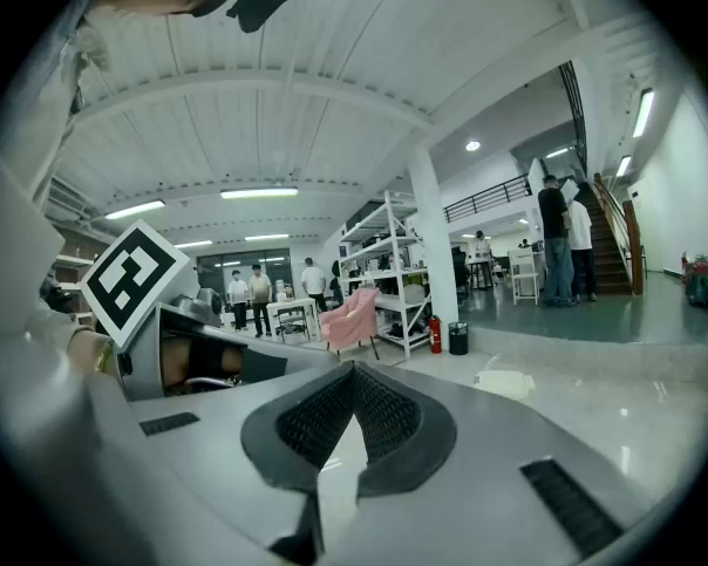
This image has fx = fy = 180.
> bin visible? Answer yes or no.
Yes.
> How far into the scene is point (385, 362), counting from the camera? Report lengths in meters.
Approximately 1.92 m.
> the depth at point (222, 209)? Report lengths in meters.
Approximately 3.08 m.
